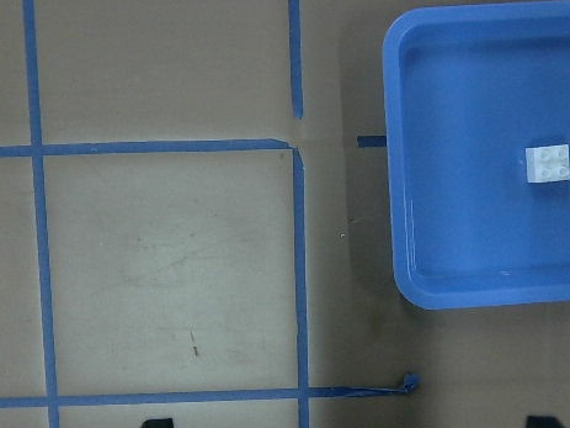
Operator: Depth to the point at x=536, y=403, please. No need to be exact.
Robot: About 55 cm
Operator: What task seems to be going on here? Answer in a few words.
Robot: Probably picking or placing a block
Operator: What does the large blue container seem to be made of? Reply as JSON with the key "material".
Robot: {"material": "plastic"}
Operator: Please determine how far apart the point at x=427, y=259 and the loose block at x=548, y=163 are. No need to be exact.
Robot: About 14 cm
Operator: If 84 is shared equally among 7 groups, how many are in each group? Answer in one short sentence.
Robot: Each group gets 12.
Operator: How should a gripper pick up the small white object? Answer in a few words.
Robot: Grip opposite sides, lift straight up
